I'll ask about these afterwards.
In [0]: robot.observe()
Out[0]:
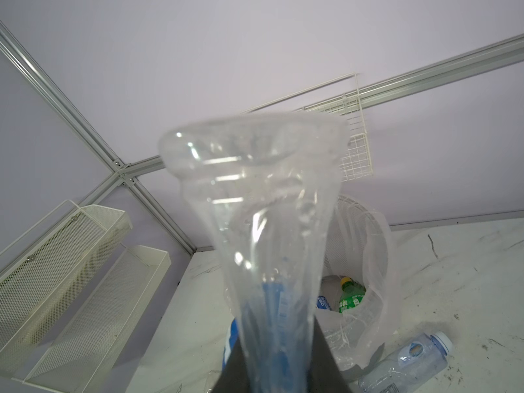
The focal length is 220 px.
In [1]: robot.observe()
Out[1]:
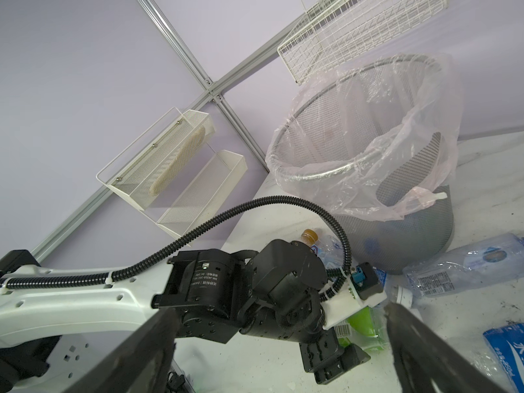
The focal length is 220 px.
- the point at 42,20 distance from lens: 0.590 m
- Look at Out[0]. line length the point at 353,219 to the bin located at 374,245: 0.085 m
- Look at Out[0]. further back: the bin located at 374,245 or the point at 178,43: the point at 178,43
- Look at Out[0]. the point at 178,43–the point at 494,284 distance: 0.823 m
